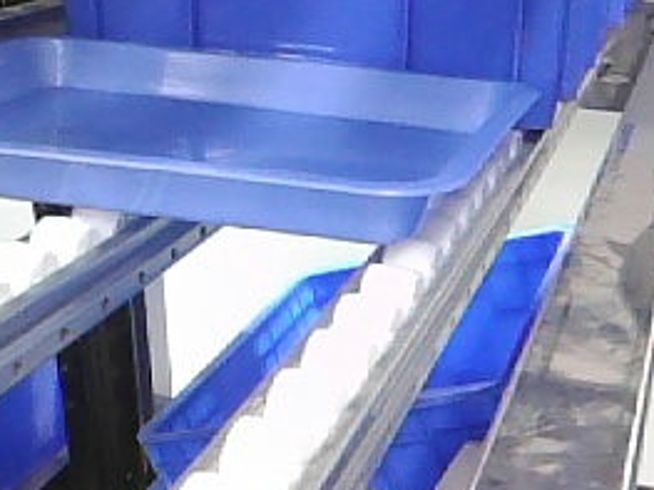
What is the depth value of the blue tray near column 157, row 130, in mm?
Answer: Roughly 684 mm.
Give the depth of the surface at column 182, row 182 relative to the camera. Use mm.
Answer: 523 mm, roughly.
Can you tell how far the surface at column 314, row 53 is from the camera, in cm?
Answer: Close to 78.3 cm.
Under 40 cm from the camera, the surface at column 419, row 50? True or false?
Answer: false
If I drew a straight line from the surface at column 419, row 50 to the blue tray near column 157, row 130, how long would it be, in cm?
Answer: It comes to 17.8 cm.
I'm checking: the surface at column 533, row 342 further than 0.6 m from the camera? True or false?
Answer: false
